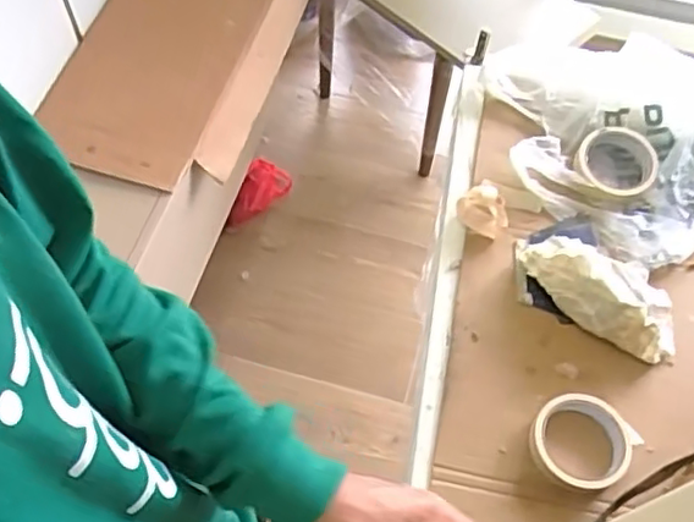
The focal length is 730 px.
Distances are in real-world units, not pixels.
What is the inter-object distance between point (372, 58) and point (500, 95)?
862mm

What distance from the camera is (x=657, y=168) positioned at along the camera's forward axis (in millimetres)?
884

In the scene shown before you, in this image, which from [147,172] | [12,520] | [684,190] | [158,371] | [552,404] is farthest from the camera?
[147,172]

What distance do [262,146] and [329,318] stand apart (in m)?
0.502

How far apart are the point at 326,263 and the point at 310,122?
451mm

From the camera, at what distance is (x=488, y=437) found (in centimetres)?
74.0

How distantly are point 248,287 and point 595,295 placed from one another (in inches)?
41.66

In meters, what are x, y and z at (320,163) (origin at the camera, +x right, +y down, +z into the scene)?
(-0.068, -0.251, 1.867)

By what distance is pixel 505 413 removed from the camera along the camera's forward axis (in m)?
0.749

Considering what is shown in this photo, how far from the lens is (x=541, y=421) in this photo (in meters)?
0.734

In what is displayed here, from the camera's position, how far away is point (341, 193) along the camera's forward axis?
182.7cm

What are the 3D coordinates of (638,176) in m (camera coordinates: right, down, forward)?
(0.369, -0.107, 0.926)

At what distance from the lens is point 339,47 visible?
180.9cm

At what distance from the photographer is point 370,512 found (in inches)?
17.11

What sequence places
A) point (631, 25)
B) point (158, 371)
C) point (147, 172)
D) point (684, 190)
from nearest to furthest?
point (158, 371), point (684, 190), point (147, 172), point (631, 25)

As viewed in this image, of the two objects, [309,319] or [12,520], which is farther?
[309,319]

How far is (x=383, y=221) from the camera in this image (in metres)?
1.780

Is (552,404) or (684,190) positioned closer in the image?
(552,404)

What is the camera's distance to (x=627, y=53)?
218.7 centimetres

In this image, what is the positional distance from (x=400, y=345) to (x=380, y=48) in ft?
2.633

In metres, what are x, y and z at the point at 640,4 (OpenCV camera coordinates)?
(0.827, -0.722, 2.072)

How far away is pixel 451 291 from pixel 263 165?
3.372 feet

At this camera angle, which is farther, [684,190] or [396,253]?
[396,253]
